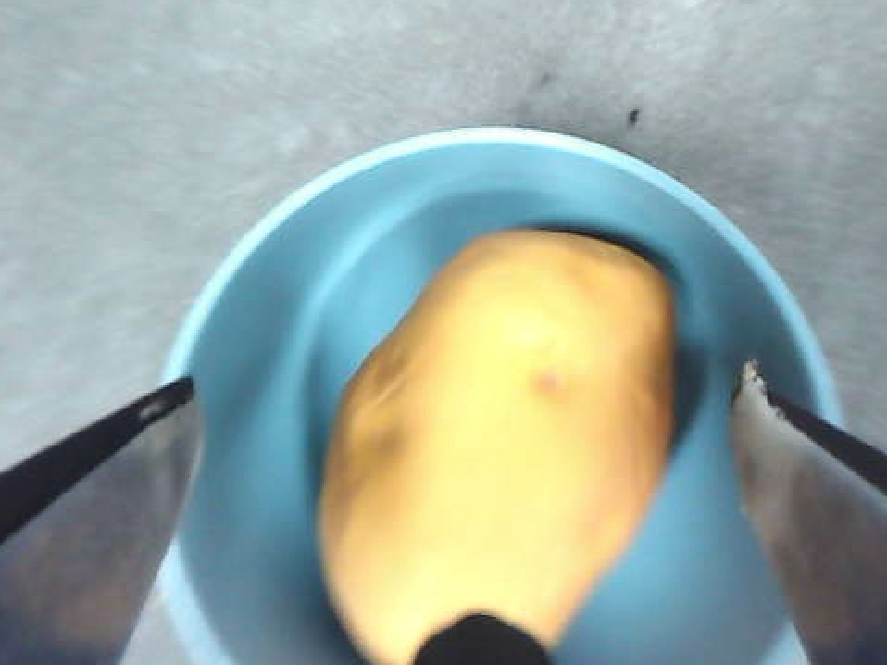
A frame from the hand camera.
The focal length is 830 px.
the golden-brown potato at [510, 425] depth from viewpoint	6 in
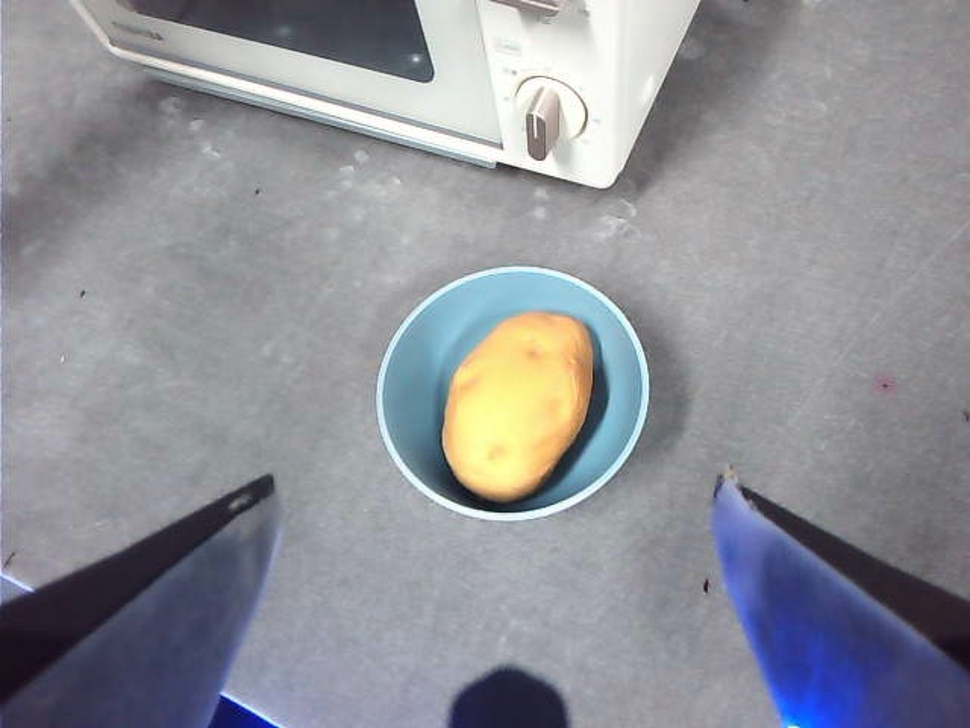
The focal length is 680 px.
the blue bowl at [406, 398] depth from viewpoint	13 in
